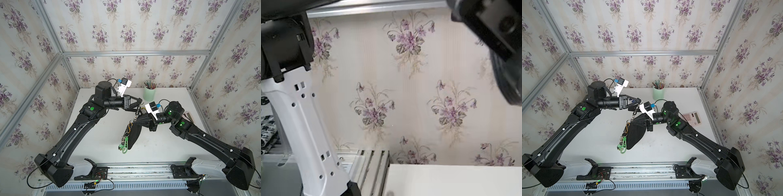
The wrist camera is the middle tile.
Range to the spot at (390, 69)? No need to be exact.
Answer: 69 centimetres
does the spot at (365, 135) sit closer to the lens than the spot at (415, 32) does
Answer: no
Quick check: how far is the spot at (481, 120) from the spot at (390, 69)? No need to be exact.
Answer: 26 centimetres
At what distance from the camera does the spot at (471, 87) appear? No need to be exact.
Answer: 68 centimetres
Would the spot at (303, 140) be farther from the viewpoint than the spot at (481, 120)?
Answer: no
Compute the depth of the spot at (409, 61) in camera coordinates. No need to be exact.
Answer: 67 centimetres
